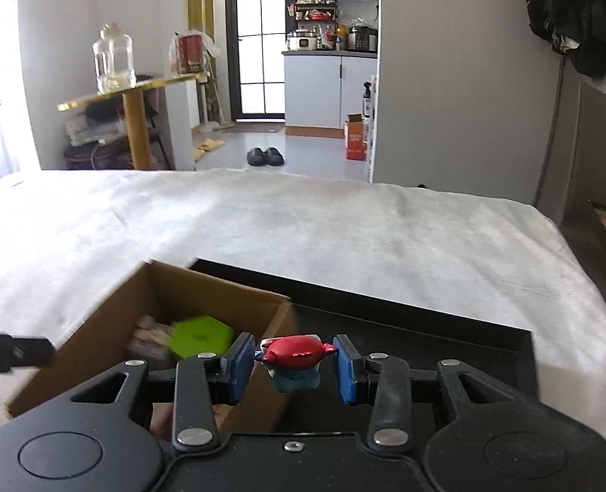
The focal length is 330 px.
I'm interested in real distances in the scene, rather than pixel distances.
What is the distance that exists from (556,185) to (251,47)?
2964 millimetres

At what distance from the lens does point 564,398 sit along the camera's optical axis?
245mm

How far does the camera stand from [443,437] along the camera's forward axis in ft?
0.17

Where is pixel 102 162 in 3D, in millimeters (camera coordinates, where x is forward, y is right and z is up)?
(1326, -941, 406)

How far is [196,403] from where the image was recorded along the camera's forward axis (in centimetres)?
6.6

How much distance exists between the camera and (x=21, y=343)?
13.6 cm

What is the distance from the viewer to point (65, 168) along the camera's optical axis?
140.0 cm

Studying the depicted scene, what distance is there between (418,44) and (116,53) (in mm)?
1229

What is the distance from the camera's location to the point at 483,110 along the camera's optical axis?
4.349 feet

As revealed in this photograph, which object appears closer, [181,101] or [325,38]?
[181,101]

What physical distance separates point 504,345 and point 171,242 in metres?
0.50

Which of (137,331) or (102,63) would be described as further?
(102,63)

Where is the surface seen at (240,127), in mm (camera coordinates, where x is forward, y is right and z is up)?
(3173, -621, 1200)

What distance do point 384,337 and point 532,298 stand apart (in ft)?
0.82

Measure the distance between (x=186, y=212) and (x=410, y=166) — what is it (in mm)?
1281

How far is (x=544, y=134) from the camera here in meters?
1.28

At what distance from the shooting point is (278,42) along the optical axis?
9.308 feet

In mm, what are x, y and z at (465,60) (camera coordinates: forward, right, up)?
(1219, 751, 859)

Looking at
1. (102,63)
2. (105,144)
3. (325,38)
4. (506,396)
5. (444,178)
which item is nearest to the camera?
(506,396)

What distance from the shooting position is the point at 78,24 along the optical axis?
4.052ft

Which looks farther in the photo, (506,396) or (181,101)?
(181,101)

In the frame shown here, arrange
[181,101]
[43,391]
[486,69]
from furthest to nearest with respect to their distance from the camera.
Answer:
1. [181,101]
2. [486,69]
3. [43,391]

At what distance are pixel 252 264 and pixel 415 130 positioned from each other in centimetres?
131.4
